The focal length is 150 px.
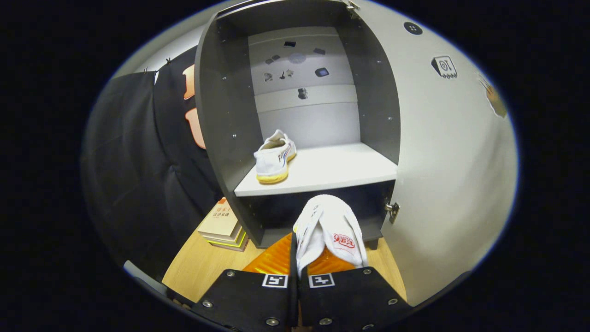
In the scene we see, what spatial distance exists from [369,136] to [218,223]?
23.68 inches

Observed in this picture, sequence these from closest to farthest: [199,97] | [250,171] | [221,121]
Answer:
1. [199,97]
2. [221,121]
3. [250,171]

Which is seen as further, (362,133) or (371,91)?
(362,133)

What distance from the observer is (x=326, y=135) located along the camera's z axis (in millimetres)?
496

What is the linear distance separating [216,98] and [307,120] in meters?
0.310

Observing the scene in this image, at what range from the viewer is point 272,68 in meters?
0.393

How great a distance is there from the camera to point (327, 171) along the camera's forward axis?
0.320m

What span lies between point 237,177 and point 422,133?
350 millimetres

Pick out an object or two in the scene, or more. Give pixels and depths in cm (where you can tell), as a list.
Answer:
- pale shelf (332, 170): 31.9 cm
- wooden floor (193, 267)
- cabinet door (452, 161)
- shoe cabinet (217, 115): 24.1 cm

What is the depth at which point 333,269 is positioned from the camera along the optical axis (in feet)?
0.255

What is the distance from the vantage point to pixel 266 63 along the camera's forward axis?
38.4cm

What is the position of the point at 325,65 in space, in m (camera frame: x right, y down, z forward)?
(0.089, -0.413, 0.379)

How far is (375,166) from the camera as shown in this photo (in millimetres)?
297

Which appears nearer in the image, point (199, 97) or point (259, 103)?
point (199, 97)

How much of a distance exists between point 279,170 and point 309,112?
291mm

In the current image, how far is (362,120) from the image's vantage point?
43.6cm

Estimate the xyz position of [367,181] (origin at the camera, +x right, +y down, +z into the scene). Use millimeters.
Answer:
(131, 21, 270)

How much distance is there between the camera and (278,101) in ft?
1.466
